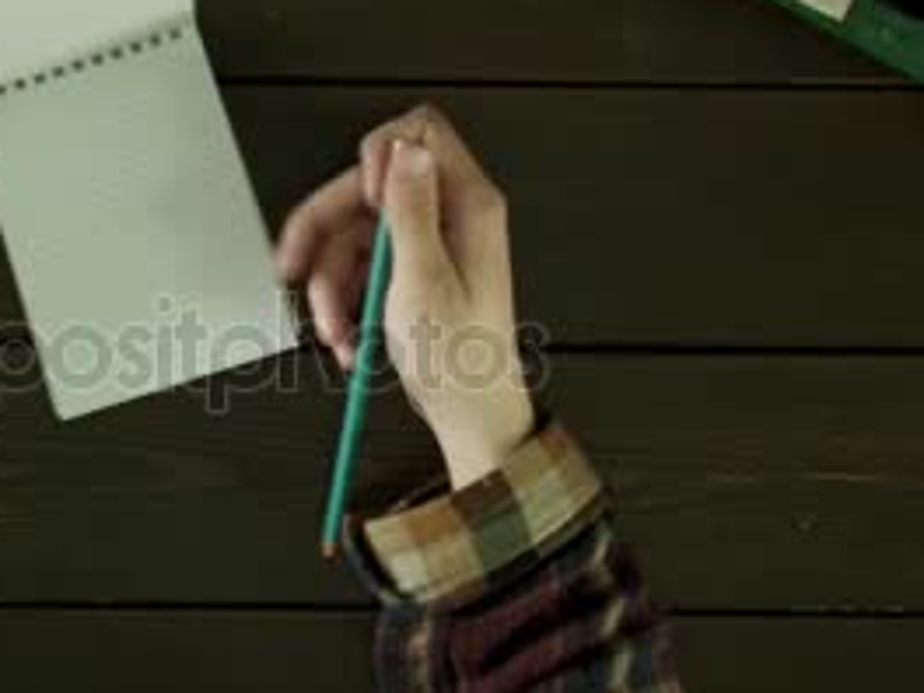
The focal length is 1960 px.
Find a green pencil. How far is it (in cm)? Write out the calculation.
Position in the image: (358, 386)
Edges: (327, 554), (386, 222)
Size in pixels = √((386 - 327)² + (554 - 222)²) = 337 px
Real size ≈ 14.2 cm
Distance from the camera = focal length × real size / size in pixels = 1960 × 14.2 / 337 = 82.6 cm
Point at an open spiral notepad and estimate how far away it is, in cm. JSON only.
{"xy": [103, 152], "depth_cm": 86.5}
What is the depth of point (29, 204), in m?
0.867
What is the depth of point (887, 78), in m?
0.879
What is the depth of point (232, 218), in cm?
87.2
